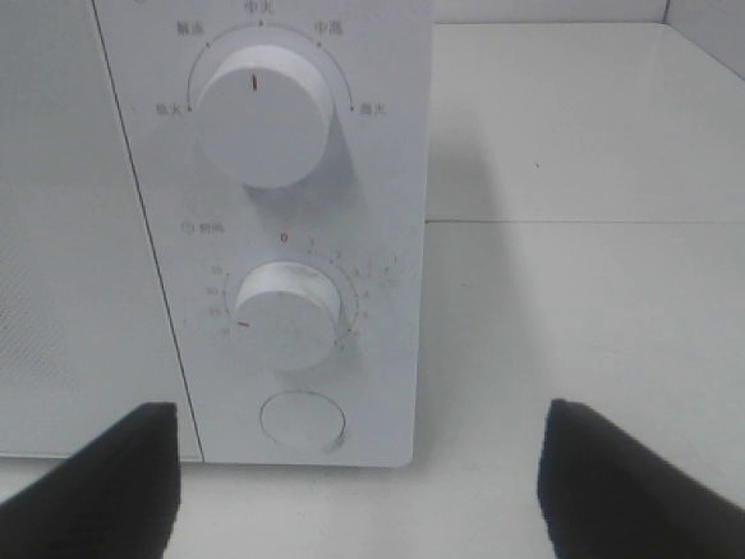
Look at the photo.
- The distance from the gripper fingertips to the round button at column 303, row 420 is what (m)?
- About 0.149 meters from the round button at column 303, row 420.
